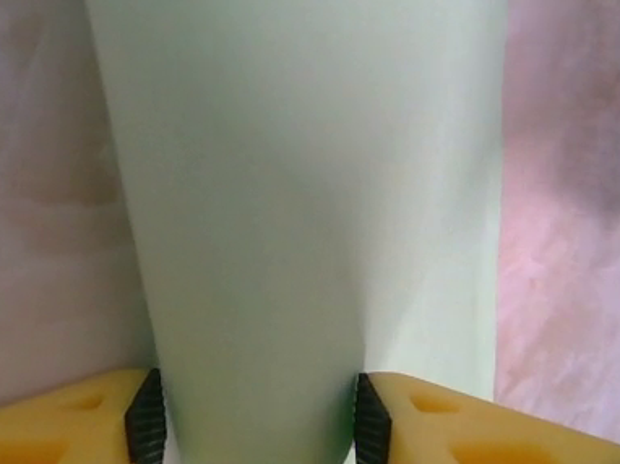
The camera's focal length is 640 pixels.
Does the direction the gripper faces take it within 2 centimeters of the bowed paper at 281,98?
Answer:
no
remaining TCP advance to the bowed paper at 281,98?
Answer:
2 centimeters
